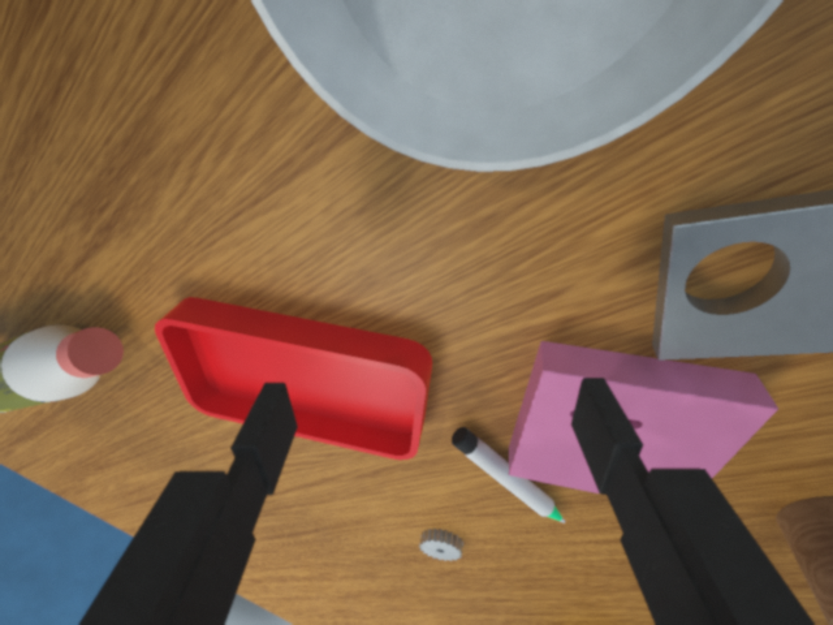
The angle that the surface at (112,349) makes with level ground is 90°.
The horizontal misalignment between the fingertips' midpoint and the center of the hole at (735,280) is 4.4 inches.
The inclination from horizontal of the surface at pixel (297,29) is 87°.
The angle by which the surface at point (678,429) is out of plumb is 90°.
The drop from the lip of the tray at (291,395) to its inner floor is 0.7 inches.
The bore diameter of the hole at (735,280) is 1.3 inches.
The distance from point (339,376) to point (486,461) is 4.3 inches.
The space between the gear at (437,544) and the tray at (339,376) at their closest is 5.5 inches.
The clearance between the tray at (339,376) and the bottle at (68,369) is 1.6 inches.
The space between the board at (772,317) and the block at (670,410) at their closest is 0.3 inches.
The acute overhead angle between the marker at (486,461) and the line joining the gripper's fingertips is 47°.
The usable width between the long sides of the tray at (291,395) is 3.1 inches.
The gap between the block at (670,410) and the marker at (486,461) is 0.3 inches.
